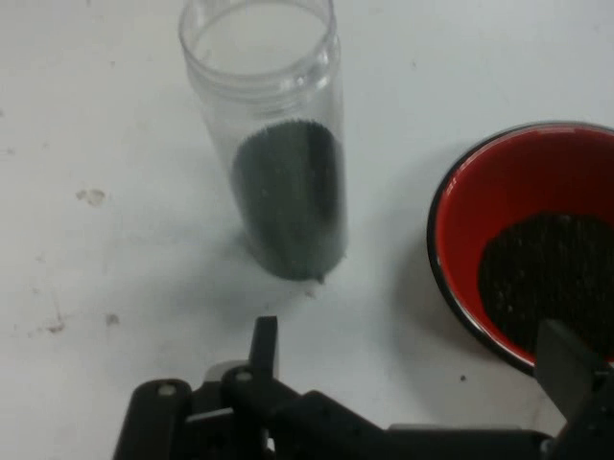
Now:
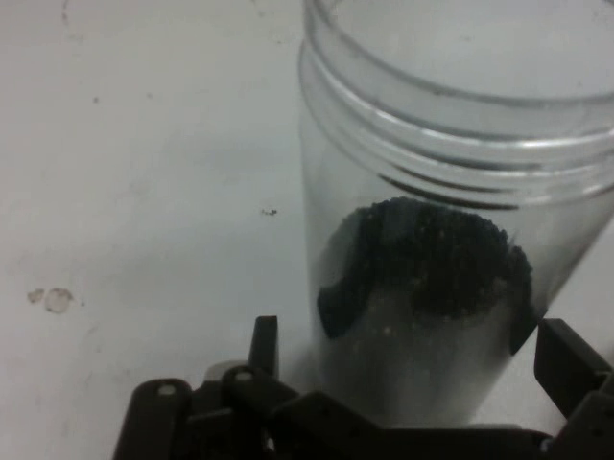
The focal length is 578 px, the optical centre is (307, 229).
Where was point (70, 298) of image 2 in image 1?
[103, 196]
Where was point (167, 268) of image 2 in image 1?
[163, 177]
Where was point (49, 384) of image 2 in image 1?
[92, 245]
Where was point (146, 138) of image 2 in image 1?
[148, 91]
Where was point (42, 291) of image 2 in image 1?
[85, 192]
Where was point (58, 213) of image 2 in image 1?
[92, 143]
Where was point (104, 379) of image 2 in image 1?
[125, 242]
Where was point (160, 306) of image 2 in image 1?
[159, 200]
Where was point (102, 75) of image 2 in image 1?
[117, 45]
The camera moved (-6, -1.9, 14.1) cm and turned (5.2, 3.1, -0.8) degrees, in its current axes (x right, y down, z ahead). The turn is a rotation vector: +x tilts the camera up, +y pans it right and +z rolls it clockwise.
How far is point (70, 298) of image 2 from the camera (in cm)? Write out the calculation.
Match in image 1: (103, 196)
Lens distortion: small
Corrected for the turn = (103, 196) rotated by (-5.2, -3.1, 0.8) degrees = (68, 245)
Parallax in y = 245 - 298 = -53 px
Pixels from centre = 245 - 229 = 16 px
Depth = (focal length * move down - pixels from centre * move ahead) / parallax = (578 * (-1.9) - 16 * 14.1) / (-53) = (-1098.2 - 225.6) / (-53) = -1323.8 / (-53) = 25.0 cm
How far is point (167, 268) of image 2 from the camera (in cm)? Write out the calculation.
Match in image 1: (163, 177)
Lens distortion: small
Corrected for the turn = (163, 177) rotated by (-5.2, -3.1, 0.8) degrees = (130, 227)
Parallax in y = 227 - 268 = -41 px
Pixels from centre = 227 - 229 = -2 px
Depth = (focal length * move down - pixels from centre * move ahead) / parallax = (578 * (-1.9) - (-2) * 14.1) / (-41) = (-1098.2 - (-28.2)) / (-41) = -1070 / (-41) = 26.1 cm
